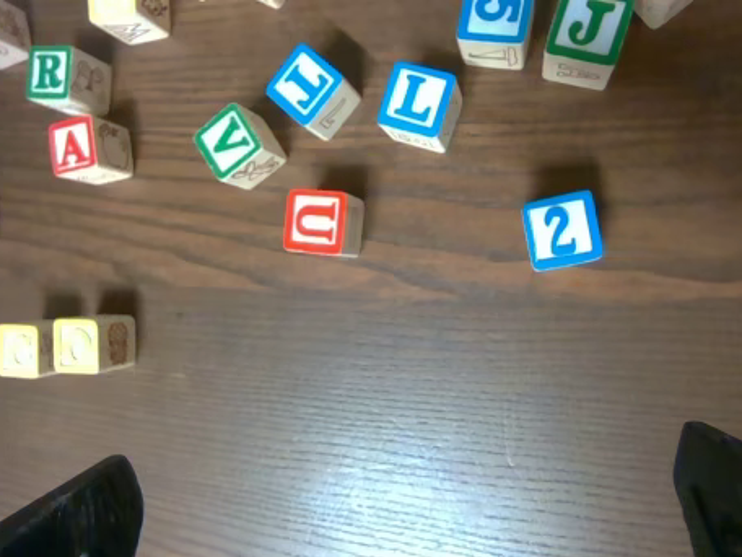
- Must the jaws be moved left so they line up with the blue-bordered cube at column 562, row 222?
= No.
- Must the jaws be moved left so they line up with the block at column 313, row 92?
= Yes.
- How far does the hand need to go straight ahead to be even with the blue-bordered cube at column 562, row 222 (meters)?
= 0.146
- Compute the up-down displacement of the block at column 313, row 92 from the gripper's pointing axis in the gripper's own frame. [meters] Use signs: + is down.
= -0.053
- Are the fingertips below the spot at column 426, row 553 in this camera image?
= No.
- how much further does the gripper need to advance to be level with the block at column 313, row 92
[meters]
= 0.196
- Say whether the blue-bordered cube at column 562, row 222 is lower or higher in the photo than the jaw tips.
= Higher.
